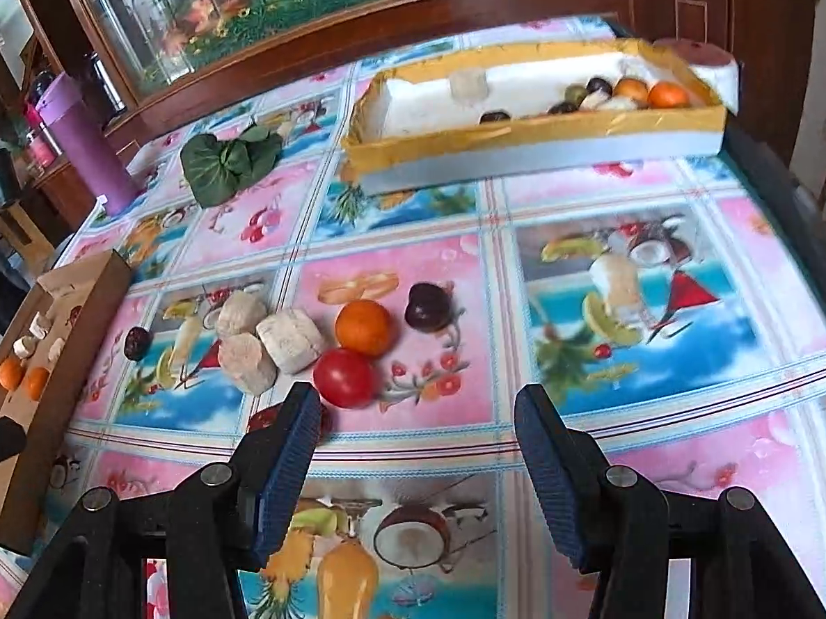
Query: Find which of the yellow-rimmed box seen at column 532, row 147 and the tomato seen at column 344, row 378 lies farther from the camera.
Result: That would be the yellow-rimmed box.
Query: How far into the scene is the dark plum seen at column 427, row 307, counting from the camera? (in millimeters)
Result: It's about 222mm away.
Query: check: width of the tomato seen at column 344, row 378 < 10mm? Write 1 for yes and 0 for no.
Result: 0
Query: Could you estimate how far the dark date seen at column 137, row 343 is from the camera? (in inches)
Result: Approximately 11.0in.
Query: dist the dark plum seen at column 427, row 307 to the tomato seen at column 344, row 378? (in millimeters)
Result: That's roughly 57mm.
